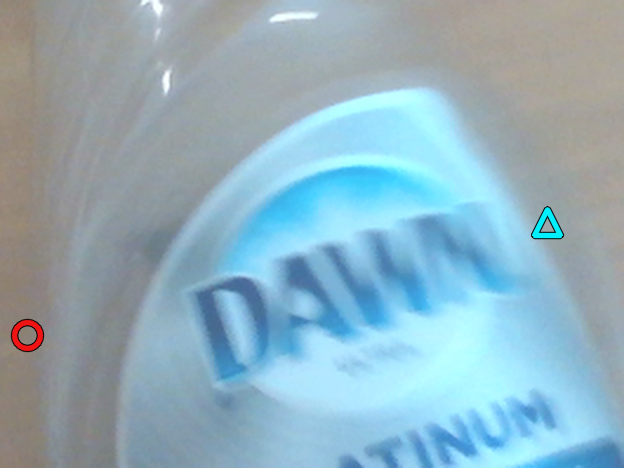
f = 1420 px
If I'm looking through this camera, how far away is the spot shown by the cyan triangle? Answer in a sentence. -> Measured from the camera, the spot shown by the cyan triangle is 0.303m away.
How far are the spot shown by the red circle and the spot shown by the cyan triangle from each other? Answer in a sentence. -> The spot shown by the red circle and the spot shown by the cyan triangle are 0.110m apart.
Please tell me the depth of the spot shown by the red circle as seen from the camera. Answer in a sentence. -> The camera's distance to the spot shown by the red circle comes out to 0.287m.
